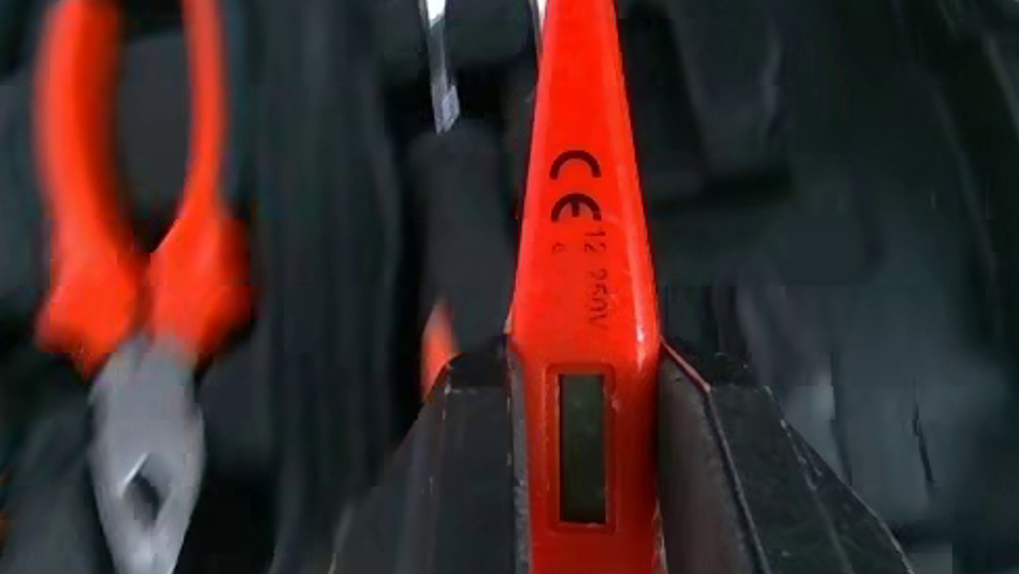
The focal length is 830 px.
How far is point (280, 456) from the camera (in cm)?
15.2
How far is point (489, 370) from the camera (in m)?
0.087
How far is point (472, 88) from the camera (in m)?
0.173
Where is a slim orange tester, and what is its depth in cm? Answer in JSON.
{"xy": [573, 362], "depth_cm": 9.0}
